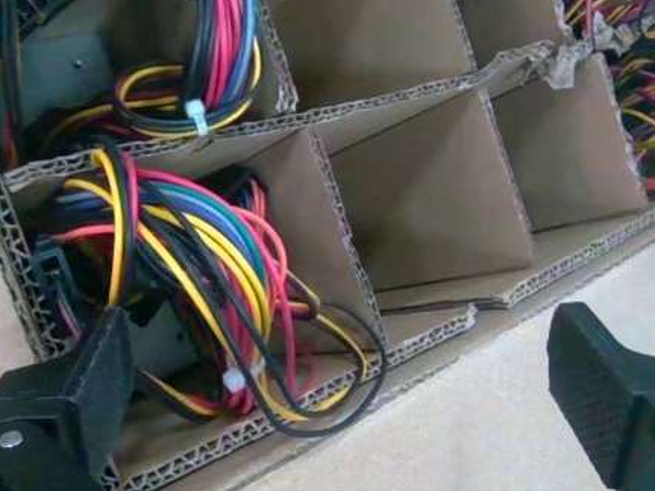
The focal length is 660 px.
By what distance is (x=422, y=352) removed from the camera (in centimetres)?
22.4

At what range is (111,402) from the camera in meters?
0.14

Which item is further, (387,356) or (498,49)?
(498,49)

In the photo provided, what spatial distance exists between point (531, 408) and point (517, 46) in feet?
0.57

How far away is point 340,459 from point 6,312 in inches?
3.86

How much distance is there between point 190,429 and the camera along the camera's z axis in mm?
185

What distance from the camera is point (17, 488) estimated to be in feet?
0.30

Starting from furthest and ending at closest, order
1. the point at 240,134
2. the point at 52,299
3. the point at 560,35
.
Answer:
the point at 560,35, the point at 240,134, the point at 52,299

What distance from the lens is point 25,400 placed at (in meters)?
0.11

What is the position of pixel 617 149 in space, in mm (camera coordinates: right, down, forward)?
(135, -45, 318)

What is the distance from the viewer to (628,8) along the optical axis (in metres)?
0.34

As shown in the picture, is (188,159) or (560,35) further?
(560,35)

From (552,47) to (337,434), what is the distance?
0.20 meters

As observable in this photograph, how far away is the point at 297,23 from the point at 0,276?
0.749 feet

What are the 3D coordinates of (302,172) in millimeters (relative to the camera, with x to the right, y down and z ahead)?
(-8, -24, 217)

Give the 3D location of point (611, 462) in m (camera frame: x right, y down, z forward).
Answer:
(0.055, 0.042, 0.128)

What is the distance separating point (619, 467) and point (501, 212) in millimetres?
161

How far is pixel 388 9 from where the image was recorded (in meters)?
0.29

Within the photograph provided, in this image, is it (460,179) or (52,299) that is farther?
(460,179)

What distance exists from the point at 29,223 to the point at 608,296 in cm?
21.7

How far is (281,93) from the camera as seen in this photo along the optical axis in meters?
0.21

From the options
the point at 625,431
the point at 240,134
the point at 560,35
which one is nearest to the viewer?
the point at 625,431

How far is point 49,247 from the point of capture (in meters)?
0.17
